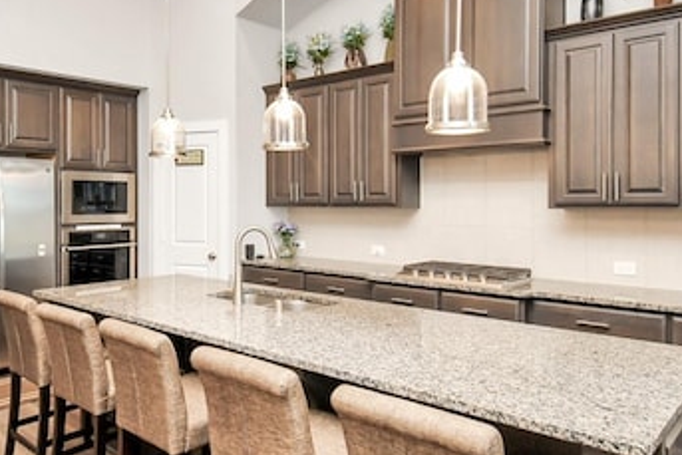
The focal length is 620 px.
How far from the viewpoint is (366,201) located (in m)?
4.73

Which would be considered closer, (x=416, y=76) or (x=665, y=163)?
(x=665, y=163)

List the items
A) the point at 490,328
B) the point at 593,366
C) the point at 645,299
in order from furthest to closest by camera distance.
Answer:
1. the point at 645,299
2. the point at 490,328
3. the point at 593,366

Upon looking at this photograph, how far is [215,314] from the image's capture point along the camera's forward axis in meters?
2.61

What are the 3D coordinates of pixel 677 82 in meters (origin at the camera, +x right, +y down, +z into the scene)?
(1.70, -0.76, 3.46)

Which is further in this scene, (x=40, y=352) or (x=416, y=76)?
(x=416, y=76)

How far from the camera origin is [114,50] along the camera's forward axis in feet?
17.1

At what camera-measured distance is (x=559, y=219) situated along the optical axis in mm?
4200

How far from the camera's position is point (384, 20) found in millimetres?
4720

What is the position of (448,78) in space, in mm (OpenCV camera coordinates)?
(345, -499, 2124)

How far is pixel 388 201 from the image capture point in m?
4.63

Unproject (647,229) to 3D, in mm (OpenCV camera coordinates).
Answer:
(1734, 2, 3902)

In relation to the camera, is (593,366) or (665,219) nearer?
(593,366)

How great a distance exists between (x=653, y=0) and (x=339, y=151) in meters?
2.19

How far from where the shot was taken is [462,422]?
4.50 feet

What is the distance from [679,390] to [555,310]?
184 centimetres

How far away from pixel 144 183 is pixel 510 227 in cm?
324

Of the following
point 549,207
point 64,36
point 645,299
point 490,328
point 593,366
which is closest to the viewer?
point 593,366

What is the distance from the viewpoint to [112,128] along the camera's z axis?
5414 millimetres

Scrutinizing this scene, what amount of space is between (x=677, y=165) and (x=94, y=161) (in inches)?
170

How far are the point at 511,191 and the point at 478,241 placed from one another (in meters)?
0.42

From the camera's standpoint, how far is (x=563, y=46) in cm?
378

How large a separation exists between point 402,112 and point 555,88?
0.98 meters
